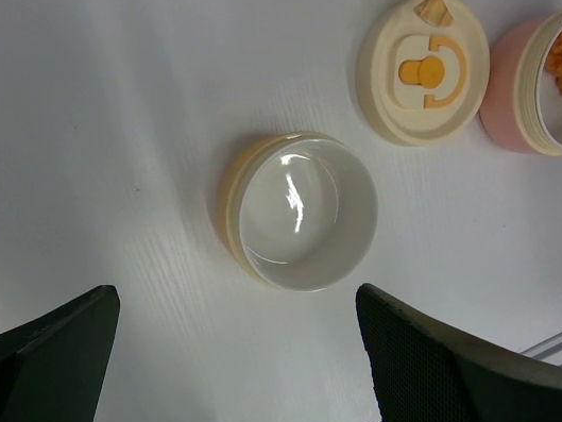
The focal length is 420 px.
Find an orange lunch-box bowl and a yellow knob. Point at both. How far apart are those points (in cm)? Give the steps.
Orange lunch-box bowl: at (524, 105), depth ≈ 32.7 cm
Yellow knob: at (427, 71), depth ≈ 32.9 cm
Gap across the image ≈ 8.1 cm
Depth gap = 32.9 - 32.7 = 0.2 cm
Straight-line distance = √(gap across the image² + depth gap²) = √(8.1² + 0.2²) = 8.1 cm
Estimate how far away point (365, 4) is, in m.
0.32
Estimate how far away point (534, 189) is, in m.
0.41
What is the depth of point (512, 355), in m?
0.08
